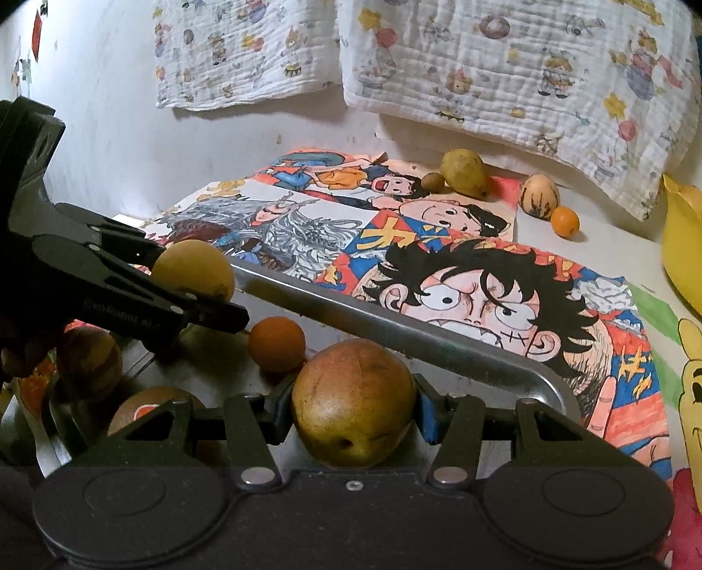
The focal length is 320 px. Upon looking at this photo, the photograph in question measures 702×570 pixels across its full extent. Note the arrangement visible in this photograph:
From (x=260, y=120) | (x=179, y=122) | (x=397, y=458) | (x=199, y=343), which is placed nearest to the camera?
(x=397, y=458)

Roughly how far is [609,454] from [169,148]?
93.5 cm

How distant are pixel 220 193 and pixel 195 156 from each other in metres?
0.399

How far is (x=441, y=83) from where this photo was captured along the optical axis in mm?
324

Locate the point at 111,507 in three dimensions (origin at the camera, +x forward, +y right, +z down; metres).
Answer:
(0.037, -0.043, 0.036)

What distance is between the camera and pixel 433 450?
0.146m

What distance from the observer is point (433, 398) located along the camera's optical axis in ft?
0.340

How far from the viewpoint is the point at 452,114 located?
1.114ft

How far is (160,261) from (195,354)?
0.066m

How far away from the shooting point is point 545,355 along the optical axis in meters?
0.189

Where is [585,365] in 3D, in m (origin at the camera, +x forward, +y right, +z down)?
(0.177, 0.154, 0.043)

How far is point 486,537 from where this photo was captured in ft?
0.128

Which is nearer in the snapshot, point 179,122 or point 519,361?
point 519,361

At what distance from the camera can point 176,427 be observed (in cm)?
6.8

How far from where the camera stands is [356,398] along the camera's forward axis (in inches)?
3.93

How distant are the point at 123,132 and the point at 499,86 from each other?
104.4cm

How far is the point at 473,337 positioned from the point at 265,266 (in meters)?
0.174

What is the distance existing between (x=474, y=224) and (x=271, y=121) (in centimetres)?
40.7

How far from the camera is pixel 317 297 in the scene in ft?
0.728

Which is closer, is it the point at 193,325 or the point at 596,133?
the point at 193,325

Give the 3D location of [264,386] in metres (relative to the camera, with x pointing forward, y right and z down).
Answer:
(0.179, -0.052, 0.049)

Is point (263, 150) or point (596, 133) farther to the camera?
point (263, 150)

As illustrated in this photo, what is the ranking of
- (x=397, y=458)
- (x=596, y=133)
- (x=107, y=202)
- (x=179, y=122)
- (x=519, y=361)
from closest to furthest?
(x=397, y=458) < (x=519, y=361) < (x=596, y=133) < (x=179, y=122) < (x=107, y=202)
